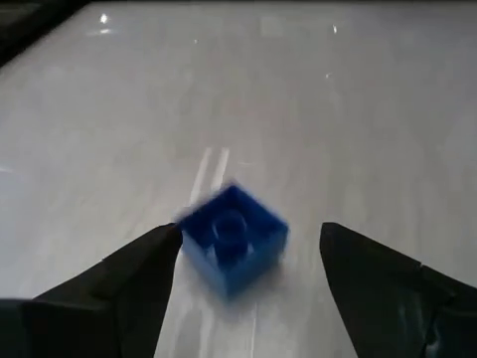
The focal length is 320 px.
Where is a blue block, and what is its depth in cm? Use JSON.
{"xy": [234, 234], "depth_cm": 12.6}
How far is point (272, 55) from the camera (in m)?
0.27
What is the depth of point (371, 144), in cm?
18.1
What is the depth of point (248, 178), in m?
0.17
